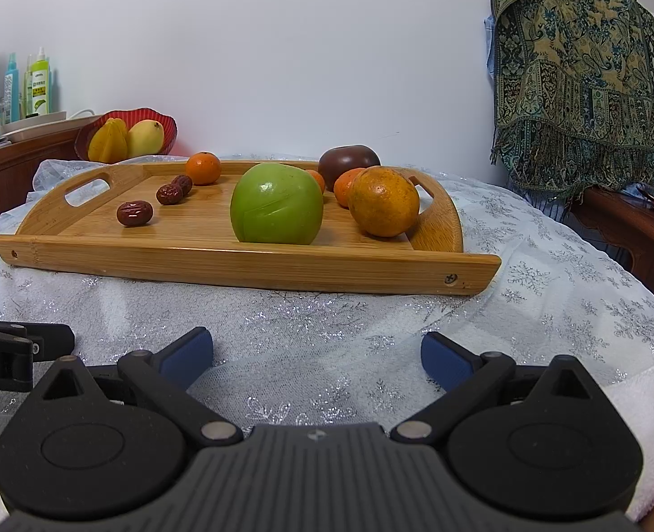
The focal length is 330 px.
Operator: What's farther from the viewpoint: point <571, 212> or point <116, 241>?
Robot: Point <571, 212>.
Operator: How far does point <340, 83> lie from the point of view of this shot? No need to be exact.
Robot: 64 centimeters.
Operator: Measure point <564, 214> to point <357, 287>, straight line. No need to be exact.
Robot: 63 centimeters.
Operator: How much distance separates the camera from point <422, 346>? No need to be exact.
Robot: 14 centimeters.
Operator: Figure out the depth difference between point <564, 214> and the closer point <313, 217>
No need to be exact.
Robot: 38 centimeters.
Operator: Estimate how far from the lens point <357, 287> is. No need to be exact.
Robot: 19 centimeters.
